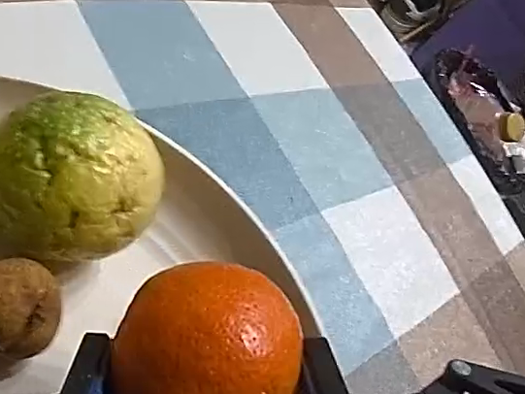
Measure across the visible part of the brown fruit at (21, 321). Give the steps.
Real size ≈ 2.6 cm
Endpoints: (6, 259), (30, 358)
Apparent size = √((30 - 6)² + (358 - 259)²) = 102 px
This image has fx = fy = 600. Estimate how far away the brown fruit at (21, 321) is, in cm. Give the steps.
Distance = focal length · real size / apparent size = 600 · 2.6 / 102 = 15.3 cm
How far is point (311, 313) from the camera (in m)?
0.186
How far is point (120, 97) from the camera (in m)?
0.238
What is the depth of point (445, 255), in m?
0.295
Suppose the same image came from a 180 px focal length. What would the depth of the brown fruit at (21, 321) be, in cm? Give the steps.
Distance = focal length · real size / apparent size = 180 · 2.6 / 102 = 4.6 cm
